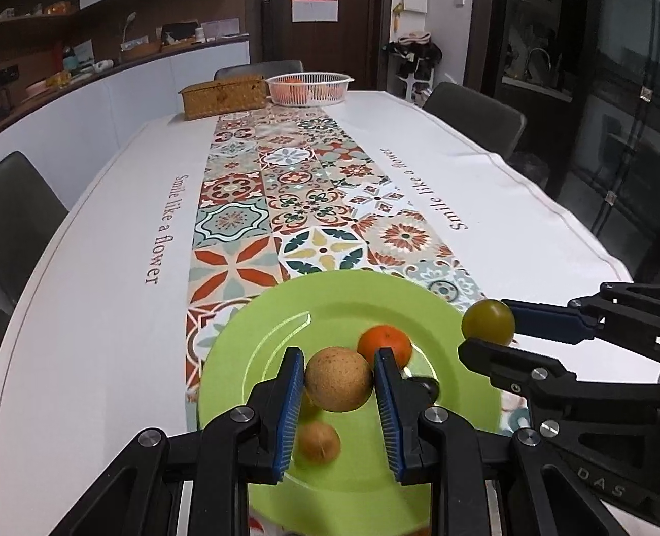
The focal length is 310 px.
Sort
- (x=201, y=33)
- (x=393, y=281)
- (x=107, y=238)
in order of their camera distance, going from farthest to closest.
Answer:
(x=201, y=33) > (x=107, y=238) > (x=393, y=281)

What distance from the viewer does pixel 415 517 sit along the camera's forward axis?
0.134m

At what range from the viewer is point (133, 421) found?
0.627 ft

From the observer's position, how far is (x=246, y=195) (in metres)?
0.429

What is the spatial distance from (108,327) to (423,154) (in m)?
0.575

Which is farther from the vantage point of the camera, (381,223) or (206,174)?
(206,174)

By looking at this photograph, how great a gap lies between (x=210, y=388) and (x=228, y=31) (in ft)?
6.790

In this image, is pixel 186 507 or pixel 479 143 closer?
pixel 186 507

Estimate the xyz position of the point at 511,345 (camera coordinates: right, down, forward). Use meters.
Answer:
(0.166, 0.070, 0.245)

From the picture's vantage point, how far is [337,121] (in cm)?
70.1

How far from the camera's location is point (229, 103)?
2.598ft

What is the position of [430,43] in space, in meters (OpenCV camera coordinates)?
(0.665, -1.522, 1.627)

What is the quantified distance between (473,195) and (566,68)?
3.068 m

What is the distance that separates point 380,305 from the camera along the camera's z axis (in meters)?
0.263

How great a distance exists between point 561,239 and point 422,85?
189.2 centimetres

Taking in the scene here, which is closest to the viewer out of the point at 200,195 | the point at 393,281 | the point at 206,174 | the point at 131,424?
the point at 131,424

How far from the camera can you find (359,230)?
1.197 feet

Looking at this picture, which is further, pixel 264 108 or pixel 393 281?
pixel 264 108

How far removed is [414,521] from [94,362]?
0.296m

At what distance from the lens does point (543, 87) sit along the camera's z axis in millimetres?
1651

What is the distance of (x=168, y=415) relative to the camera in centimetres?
19.9

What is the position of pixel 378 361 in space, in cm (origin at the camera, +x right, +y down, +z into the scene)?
(1.8, 3.6, 11.4)

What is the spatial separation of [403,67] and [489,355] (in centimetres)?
220.6
